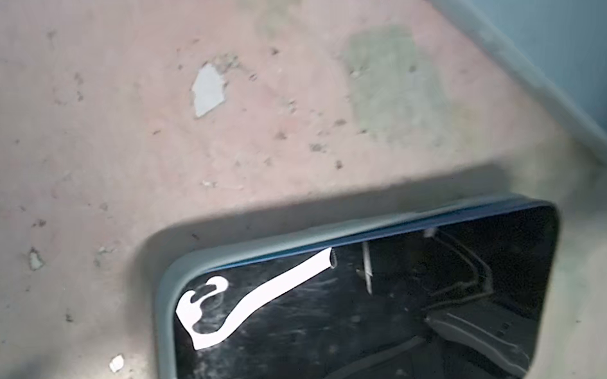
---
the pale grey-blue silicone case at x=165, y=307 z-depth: 4.2 in
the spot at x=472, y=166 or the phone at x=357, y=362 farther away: The spot at x=472, y=166
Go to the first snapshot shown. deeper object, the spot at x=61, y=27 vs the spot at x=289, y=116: The spot at x=289, y=116
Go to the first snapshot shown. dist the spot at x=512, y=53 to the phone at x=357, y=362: 4.1 in
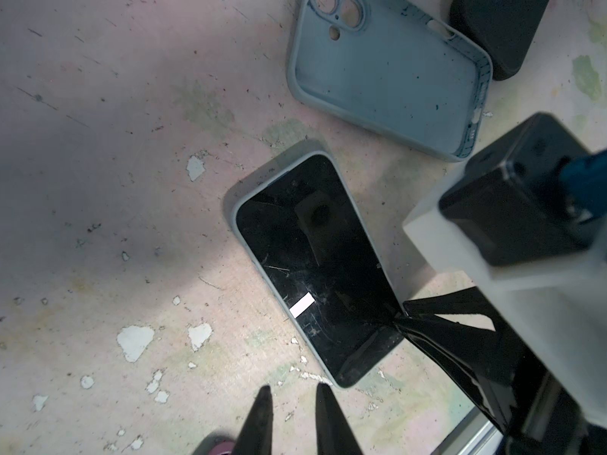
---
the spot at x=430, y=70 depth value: 7.8 in
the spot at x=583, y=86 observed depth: 10.2 in
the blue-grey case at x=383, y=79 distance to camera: 7.2 in
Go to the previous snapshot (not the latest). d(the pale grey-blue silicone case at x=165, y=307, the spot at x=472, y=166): 4.9 in
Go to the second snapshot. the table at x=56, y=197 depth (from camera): 4.9 in
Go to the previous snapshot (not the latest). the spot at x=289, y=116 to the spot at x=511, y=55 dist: 3.2 in
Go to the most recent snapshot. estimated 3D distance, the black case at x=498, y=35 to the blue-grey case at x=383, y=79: 3.8 in
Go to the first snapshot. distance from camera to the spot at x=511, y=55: 6.7 in
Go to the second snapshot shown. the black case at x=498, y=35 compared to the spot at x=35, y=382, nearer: The spot at x=35, y=382
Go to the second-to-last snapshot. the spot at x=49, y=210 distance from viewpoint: 3.7 in
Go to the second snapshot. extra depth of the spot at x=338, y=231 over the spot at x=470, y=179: 3.4 in
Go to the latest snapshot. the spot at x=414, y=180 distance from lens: 7.9 in
